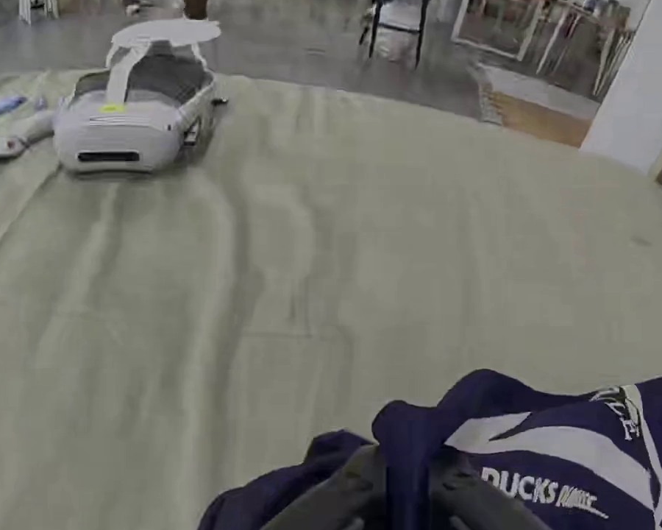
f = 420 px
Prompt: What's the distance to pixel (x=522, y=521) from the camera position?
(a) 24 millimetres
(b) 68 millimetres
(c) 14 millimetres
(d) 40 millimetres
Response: (b) 68 millimetres

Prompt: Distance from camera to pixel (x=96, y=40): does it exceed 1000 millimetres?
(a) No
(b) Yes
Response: (b) Yes

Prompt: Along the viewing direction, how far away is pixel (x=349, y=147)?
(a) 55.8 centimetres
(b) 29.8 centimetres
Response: (a) 55.8 centimetres

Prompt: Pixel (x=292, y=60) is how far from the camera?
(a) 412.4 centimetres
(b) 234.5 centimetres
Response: (b) 234.5 centimetres

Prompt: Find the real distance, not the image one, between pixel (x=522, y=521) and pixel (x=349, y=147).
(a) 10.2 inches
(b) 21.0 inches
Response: (b) 21.0 inches

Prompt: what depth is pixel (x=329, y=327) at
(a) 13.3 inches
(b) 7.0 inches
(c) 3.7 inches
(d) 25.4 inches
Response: (a) 13.3 inches

